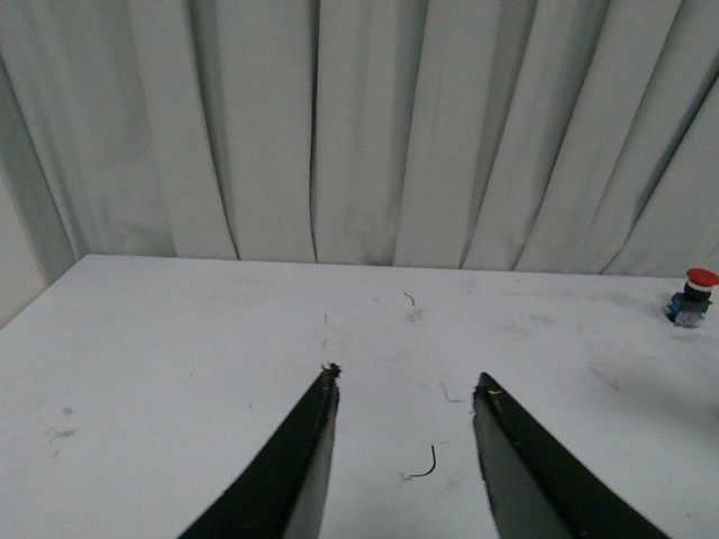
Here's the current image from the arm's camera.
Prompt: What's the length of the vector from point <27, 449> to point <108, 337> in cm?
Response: 16 centimetres.

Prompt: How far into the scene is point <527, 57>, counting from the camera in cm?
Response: 50 centimetres.

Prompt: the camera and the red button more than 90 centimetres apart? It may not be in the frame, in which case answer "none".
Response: Nope.

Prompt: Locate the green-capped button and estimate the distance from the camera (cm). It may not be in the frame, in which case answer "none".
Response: none

